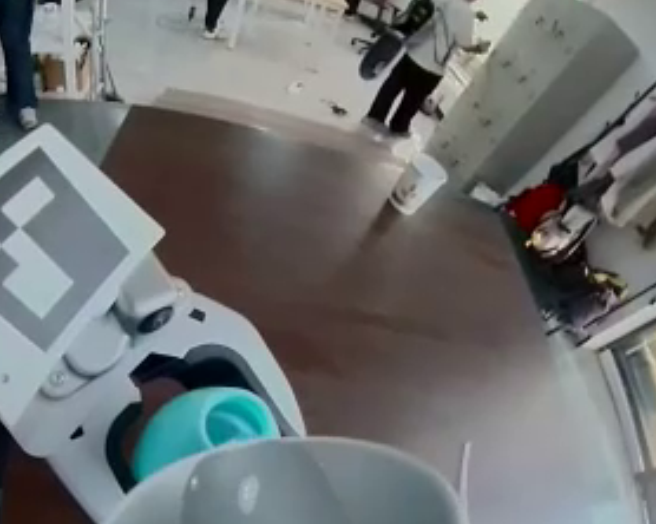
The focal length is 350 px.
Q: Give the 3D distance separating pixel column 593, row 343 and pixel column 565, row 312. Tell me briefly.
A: Best guess: 51.2cm.
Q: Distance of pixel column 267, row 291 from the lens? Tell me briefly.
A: I'd estimate 43.2cm.
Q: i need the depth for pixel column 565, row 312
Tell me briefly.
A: 191.7cm or so.
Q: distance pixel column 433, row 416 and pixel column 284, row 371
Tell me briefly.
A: About 19.8cm, straight-line.
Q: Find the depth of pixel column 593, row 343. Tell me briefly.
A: Around 211.5cm.
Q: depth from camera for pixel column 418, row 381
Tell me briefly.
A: Somewhere near 43.1cm.
